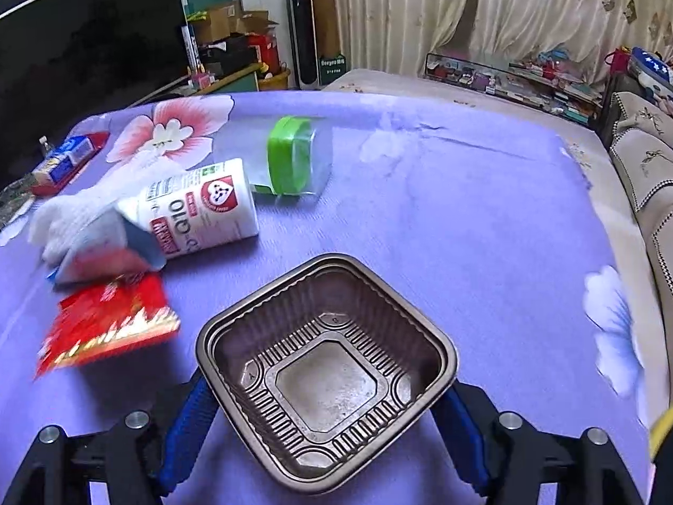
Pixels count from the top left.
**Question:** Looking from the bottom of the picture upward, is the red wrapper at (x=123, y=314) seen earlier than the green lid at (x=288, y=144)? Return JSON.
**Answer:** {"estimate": "yes"}

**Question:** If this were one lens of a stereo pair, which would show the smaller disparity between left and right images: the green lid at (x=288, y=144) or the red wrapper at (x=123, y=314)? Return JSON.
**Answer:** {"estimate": "the green lid"}

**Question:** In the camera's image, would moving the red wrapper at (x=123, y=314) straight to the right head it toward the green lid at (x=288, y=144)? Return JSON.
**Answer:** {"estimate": "yes"}

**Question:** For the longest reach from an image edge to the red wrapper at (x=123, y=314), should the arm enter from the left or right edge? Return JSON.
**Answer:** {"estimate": "right"}

